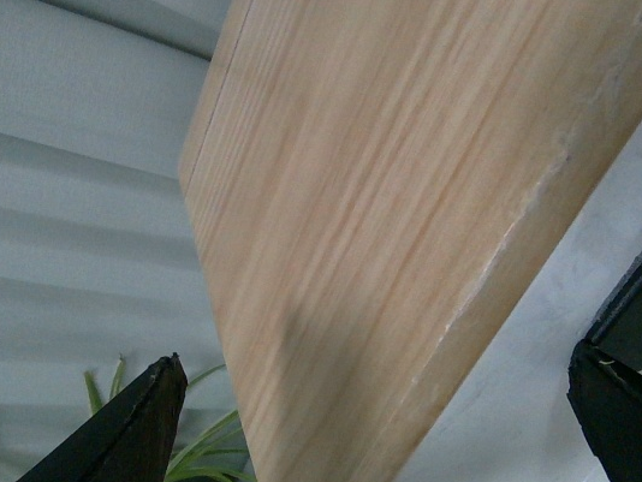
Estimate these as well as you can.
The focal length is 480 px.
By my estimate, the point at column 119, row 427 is 7.5 centimetres from the camera.
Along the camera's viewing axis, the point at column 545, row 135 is 7.2 centimetres out.
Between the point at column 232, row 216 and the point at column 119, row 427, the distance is 12.7 centimetres.
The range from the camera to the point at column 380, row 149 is 11.0 centimetres.
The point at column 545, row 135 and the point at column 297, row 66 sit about 11.6 centimetres from each other.
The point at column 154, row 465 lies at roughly 8.5 centimetres from the camera.
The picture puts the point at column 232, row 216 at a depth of 19.6 centimetres.
